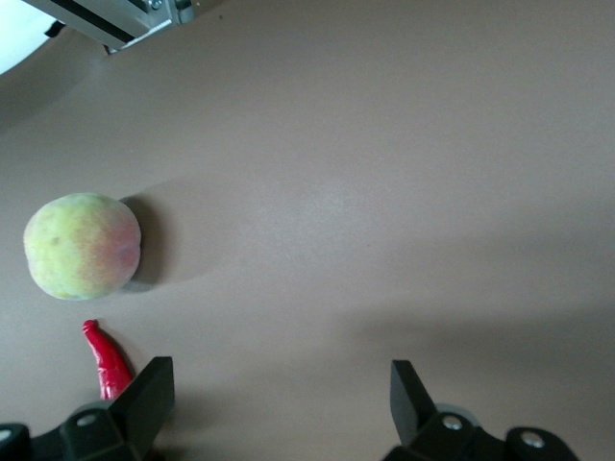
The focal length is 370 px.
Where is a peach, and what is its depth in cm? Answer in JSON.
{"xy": [82, 239], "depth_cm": 25.2}
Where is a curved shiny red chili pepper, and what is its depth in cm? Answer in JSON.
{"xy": [113, 375], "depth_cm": 30.7}
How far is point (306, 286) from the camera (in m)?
0.266
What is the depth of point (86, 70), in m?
0.329
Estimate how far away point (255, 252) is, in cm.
27.9
